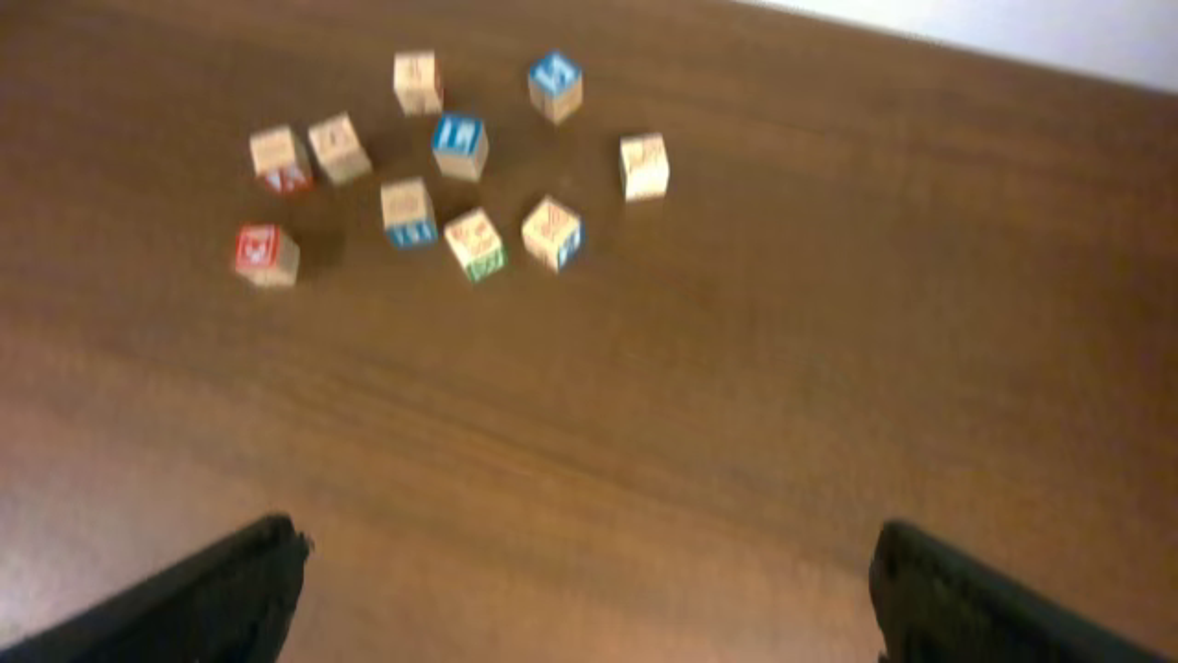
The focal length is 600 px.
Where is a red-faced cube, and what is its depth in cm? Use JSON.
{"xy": [267, 249], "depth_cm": 40.1}
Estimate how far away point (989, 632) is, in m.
0.069
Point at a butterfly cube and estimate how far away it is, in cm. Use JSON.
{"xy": [554, 236], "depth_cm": 40.0}
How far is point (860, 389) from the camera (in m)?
0.396
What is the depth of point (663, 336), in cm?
41.0
